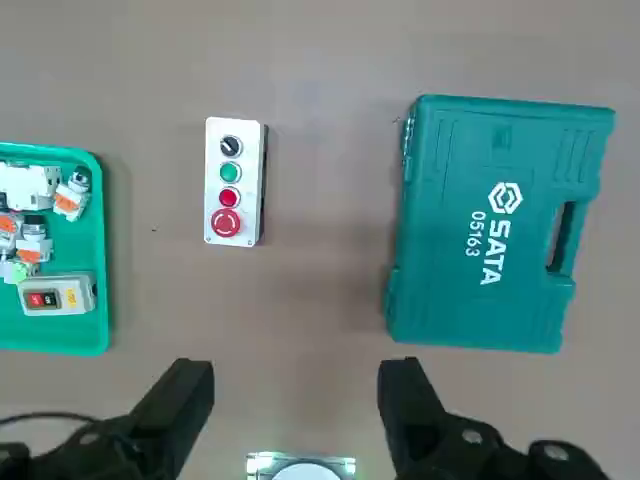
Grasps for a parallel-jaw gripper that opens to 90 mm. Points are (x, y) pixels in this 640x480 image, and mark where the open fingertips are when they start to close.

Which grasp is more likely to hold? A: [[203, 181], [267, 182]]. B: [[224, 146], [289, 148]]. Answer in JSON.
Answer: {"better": "A", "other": "off_balance"}

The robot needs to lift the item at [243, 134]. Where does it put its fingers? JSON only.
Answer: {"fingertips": [[203, 179], [267, 186]]}

